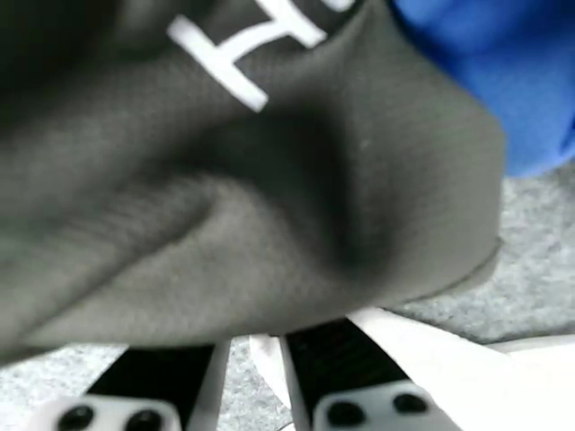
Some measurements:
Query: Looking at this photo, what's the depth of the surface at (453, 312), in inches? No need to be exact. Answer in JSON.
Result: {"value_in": 5}
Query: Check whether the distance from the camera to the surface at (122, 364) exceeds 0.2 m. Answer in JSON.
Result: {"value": false}
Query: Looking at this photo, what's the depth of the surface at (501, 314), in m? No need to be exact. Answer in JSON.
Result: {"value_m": 0.12}
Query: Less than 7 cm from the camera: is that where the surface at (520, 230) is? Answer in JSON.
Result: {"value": false}
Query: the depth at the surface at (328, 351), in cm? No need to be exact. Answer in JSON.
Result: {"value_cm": 9}
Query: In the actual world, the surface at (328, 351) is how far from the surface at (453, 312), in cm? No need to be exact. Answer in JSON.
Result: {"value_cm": 5}
